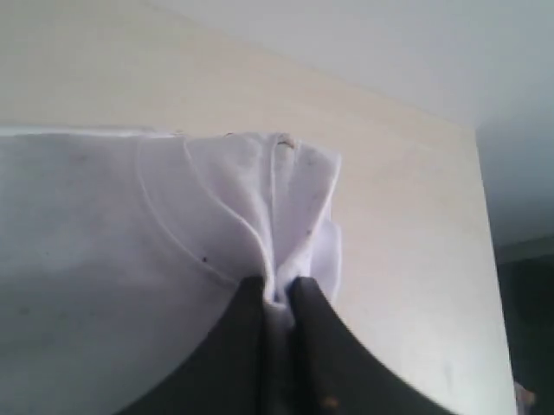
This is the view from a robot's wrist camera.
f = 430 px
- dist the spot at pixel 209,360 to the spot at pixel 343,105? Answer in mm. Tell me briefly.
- Around 406 millimetres, point to point.
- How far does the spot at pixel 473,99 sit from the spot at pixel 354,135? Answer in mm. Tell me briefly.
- 139 millimetres
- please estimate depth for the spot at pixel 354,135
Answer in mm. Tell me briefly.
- That's 447 millimetres.
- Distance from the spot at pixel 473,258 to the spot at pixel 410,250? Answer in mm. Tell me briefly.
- I'd say 94 millimetres.
